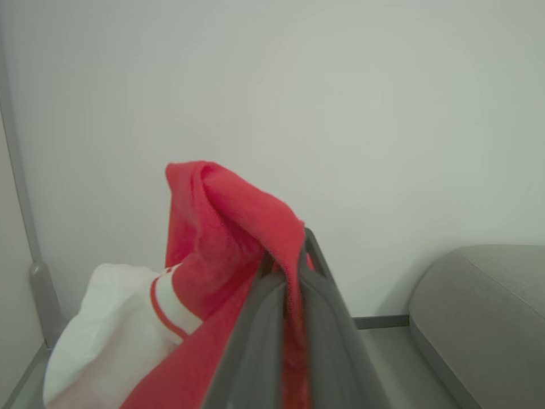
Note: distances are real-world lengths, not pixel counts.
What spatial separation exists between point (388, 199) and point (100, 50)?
0.61 m

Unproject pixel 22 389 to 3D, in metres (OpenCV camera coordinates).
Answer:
(-0.433, 0.321, 0.500)

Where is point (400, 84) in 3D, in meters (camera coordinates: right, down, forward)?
(0.249, -0.233, 0.517)

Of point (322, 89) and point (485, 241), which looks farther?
point (485, 241)

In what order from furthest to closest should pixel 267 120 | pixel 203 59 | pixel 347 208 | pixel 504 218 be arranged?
1. pixel 504 218
2. pixel 347 208
3. pixel 267 120
4. pixel 203 59

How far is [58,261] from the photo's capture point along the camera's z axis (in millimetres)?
568

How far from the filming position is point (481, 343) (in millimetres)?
514

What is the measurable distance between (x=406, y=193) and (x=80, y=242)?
68.3 centimetres

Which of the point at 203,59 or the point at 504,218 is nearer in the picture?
the point at 203,59

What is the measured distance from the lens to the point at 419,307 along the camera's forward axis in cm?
69.5

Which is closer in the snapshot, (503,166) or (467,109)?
(467,109)

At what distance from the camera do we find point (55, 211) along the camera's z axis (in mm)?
530

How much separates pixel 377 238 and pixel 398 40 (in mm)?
428

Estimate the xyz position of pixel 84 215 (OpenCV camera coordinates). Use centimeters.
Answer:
(-34.7, 1.9, 54.2)

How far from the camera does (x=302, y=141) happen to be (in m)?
0.54

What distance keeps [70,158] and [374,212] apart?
0.60 metres

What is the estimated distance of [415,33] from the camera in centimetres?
48.0

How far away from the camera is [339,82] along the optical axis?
50.2 centimetres

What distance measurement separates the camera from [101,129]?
0.49m

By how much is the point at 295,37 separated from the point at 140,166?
354 mm

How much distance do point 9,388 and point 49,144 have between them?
1.327 feet

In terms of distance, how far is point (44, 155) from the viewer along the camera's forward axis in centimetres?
49.0

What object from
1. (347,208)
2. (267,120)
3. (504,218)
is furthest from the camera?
(504,218)
